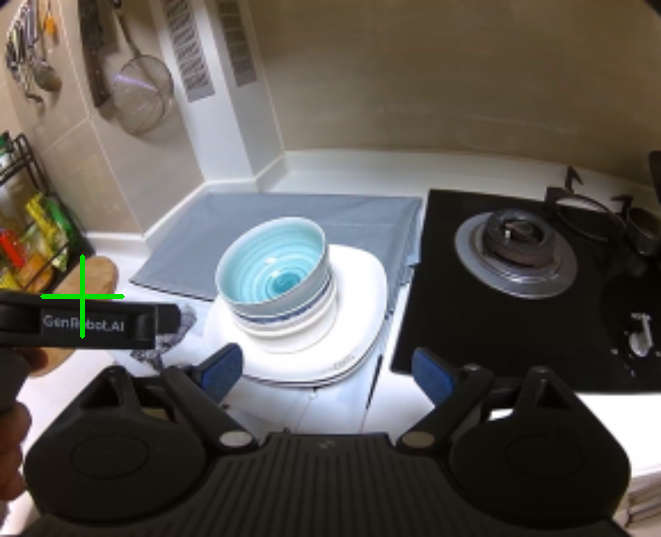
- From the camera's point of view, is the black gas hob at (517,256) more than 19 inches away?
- no
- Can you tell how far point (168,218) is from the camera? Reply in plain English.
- That's 22.4 inches.
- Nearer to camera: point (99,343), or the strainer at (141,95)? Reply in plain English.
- point (99,343)
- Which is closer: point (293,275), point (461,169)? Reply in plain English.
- That would be point (293,275).
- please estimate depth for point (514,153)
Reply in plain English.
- About 21.0 inches from the camera.
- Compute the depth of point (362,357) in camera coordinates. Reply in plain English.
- That's 11.5 inches.
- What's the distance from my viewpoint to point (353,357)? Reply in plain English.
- Roughly 11.2 inches from the viewpoint.
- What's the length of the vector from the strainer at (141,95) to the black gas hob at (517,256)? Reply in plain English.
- Somewhere around 25.3 inches.
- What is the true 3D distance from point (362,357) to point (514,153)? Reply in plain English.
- Just about 21.9 inches.
